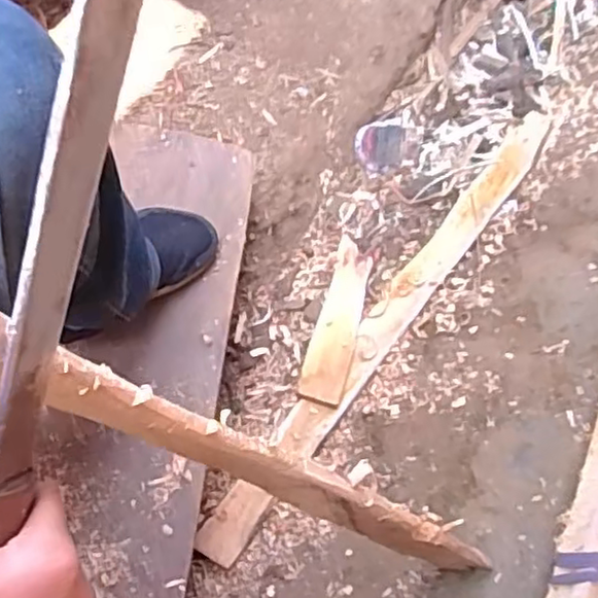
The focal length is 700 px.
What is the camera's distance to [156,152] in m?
0.904

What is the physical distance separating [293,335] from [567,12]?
777 mm

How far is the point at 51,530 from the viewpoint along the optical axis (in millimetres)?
262

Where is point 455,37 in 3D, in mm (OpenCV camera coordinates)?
(256, -434, 1256)

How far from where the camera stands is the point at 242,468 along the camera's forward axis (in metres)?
0.438

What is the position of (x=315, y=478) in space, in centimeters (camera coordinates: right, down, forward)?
(1.0, 12.3, 47.0)

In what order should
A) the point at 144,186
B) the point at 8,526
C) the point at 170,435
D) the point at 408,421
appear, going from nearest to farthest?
the point at 8,526 < the point at 170,435 < the point at 144,186 < the point at 408,421

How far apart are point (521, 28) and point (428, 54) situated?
0.196m

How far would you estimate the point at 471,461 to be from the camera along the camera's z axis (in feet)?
3.008

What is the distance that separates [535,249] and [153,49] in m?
0.647

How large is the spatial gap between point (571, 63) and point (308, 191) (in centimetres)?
53.5

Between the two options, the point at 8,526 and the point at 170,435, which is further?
the point at 170,435

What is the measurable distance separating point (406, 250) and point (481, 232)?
11.5cm

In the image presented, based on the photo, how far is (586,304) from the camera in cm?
99.5

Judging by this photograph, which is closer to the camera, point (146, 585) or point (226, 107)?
point (146, 585)

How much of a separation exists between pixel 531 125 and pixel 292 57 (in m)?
0.394

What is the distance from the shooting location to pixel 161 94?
41.60 inches

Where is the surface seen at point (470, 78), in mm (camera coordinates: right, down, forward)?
(278, -359, 1233)

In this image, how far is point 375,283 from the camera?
3.426ft

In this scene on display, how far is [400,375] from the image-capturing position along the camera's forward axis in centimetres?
100.8

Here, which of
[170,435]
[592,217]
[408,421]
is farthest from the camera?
[592,217]

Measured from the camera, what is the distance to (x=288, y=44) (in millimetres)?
1149

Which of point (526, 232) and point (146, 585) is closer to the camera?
point (146, 585)
